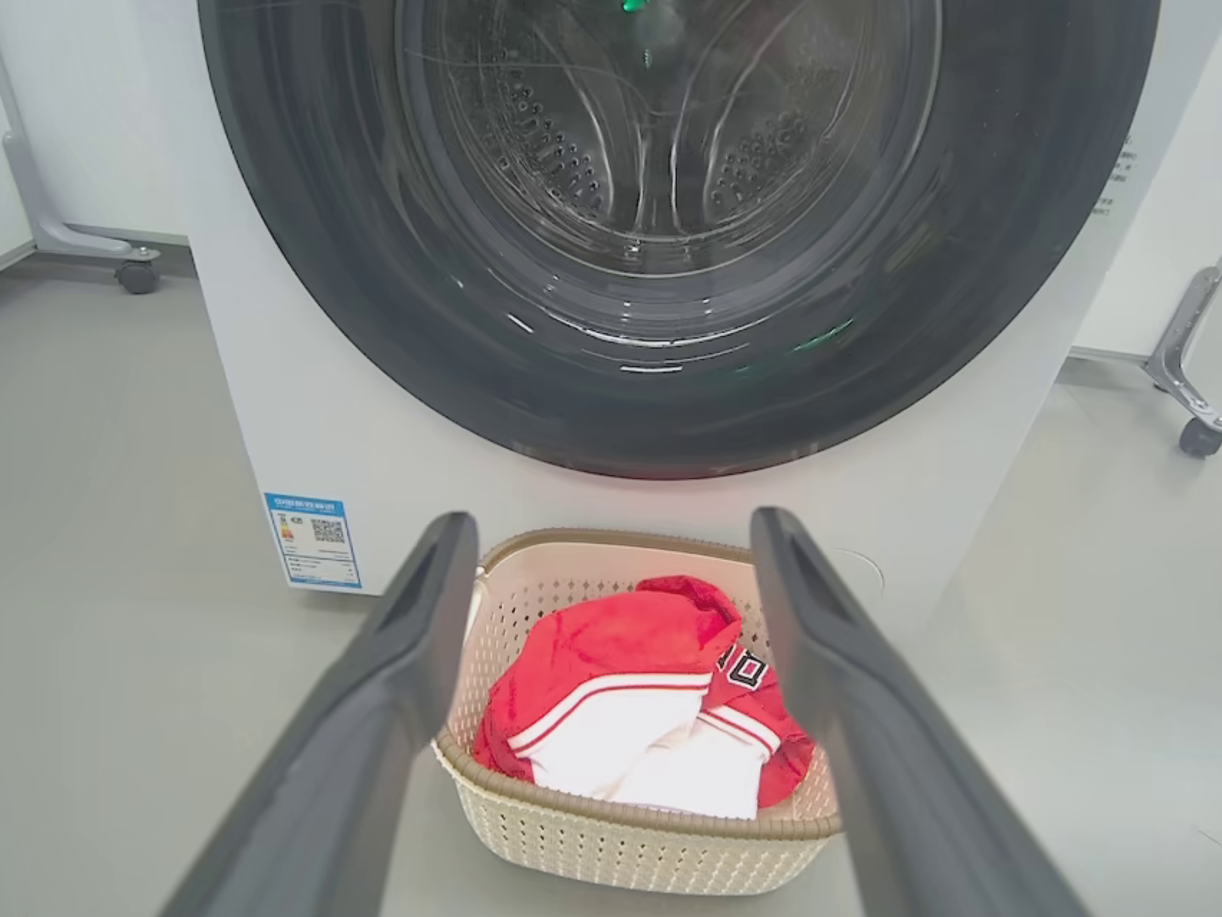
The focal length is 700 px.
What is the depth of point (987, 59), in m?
0.367
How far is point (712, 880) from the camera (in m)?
0.445
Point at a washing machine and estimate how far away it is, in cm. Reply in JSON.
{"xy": [661, 174], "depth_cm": 47.2}
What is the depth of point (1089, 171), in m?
0.371
